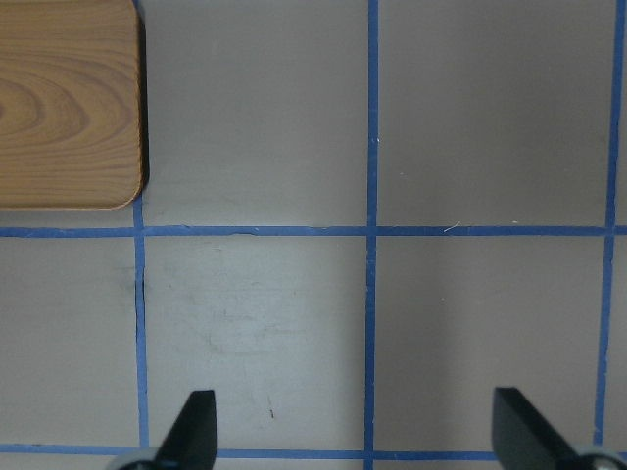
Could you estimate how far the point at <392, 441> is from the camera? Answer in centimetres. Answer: 48.0 cm
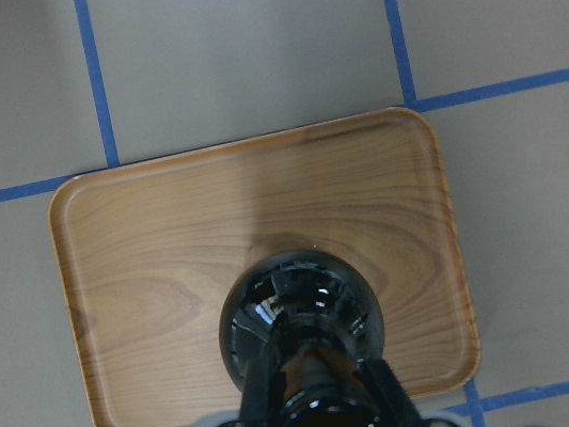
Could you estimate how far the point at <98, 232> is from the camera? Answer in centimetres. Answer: 39.4 cm
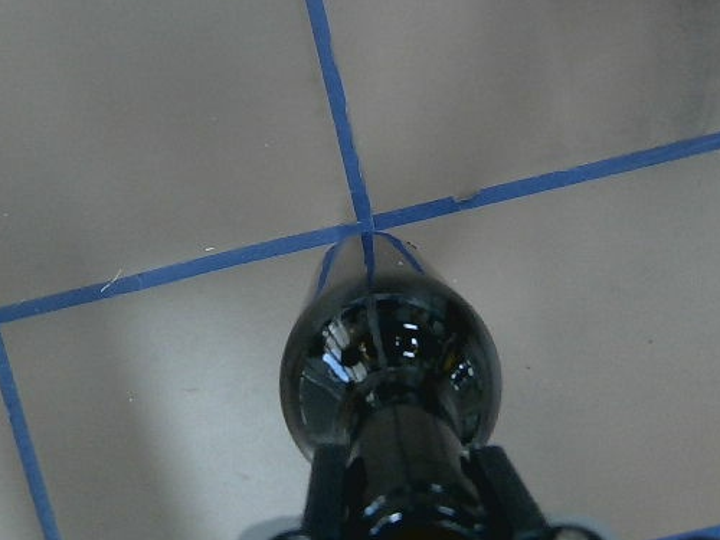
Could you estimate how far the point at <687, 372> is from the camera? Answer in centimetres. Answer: 40.8 cm
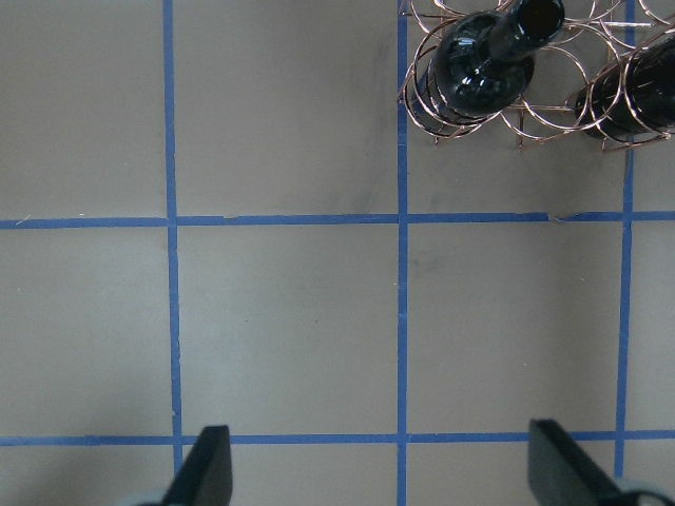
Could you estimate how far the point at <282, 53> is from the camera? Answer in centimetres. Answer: 50.4 cm
